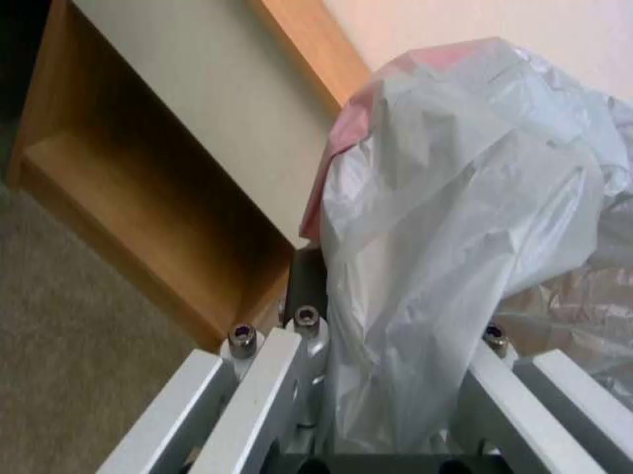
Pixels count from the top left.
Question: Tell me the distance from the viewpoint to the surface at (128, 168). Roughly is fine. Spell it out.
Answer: Fifty-eight centimetres

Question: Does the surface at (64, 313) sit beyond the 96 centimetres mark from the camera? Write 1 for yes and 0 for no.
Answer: 0

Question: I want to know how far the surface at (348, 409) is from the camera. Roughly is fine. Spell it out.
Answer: Nine centimetres

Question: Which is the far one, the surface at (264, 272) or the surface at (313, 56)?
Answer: The surface at (264, 272)

